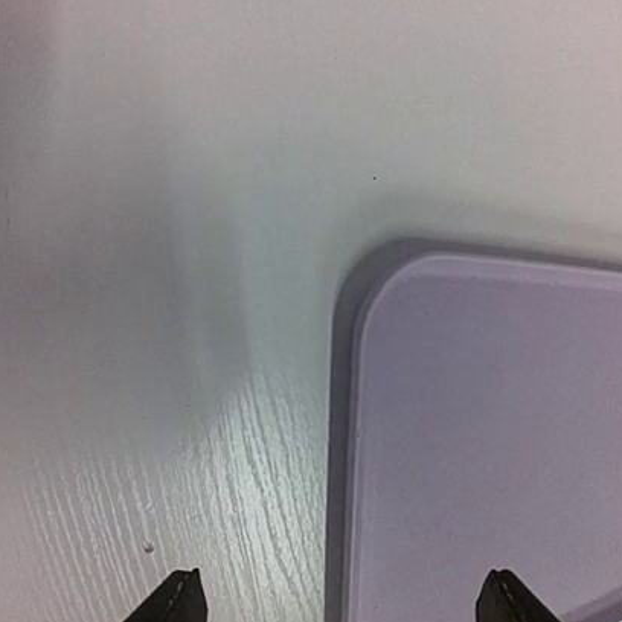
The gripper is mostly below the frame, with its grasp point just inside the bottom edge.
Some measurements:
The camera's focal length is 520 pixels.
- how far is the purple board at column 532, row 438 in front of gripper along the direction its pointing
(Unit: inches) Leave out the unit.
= 5.0
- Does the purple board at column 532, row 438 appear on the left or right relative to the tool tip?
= right
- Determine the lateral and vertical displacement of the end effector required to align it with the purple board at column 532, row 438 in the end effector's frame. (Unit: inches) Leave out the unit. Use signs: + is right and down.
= (3.4, 2.3)
